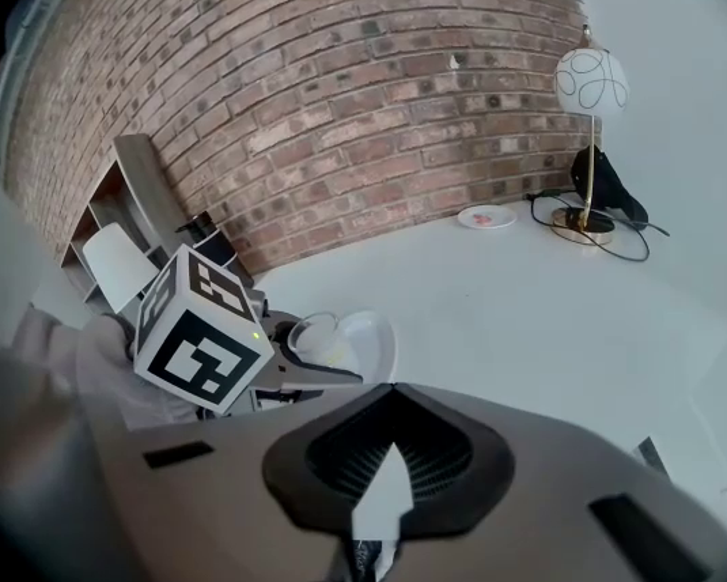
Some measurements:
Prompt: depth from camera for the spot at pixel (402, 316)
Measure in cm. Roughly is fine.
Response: 31 cm

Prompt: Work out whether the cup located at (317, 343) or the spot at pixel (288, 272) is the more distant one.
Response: The spot at pixel (288, 272)

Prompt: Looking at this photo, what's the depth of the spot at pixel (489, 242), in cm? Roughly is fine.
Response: 38 cm

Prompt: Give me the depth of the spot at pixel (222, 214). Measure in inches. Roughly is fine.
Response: 21 in

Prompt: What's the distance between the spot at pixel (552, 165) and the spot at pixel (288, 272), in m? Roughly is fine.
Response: 0.86 m

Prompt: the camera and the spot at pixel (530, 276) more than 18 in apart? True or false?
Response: False

